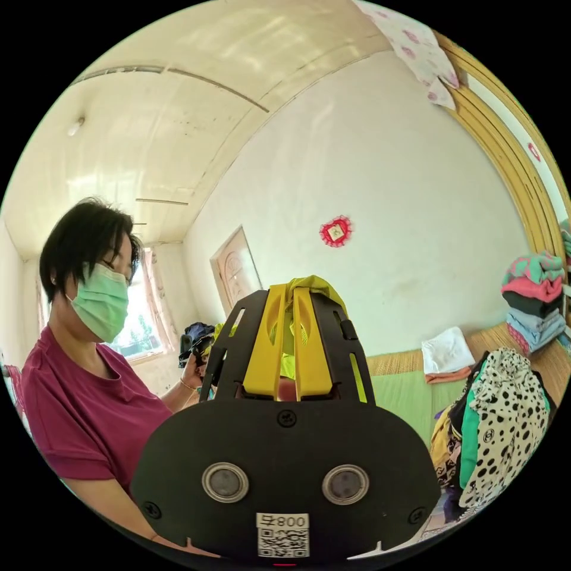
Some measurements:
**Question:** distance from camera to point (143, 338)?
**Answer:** 2.47 m

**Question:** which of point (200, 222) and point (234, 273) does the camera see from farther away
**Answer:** point (200, 222)

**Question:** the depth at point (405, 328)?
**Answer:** 1.01 m

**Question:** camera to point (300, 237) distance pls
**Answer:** 1.48 m

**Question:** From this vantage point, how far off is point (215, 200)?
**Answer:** 2.32 m

